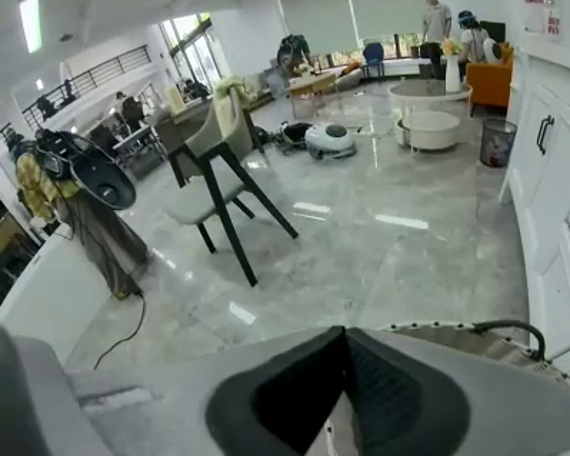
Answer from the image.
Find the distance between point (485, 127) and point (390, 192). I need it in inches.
31.3 inches
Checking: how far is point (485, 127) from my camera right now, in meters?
0.917 meters
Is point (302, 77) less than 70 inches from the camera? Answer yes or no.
no
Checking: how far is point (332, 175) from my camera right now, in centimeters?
156.0 centimeters
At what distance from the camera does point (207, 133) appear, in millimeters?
1114 millimeters
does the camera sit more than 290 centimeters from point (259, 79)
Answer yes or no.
yes
